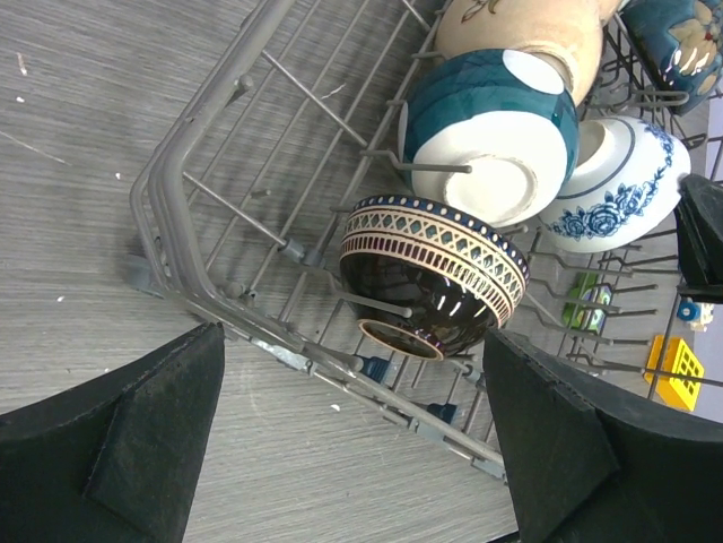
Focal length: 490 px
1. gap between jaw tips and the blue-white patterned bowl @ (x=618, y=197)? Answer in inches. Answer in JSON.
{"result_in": 10.5}
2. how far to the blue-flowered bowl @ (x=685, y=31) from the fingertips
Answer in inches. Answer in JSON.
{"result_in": 17.3}
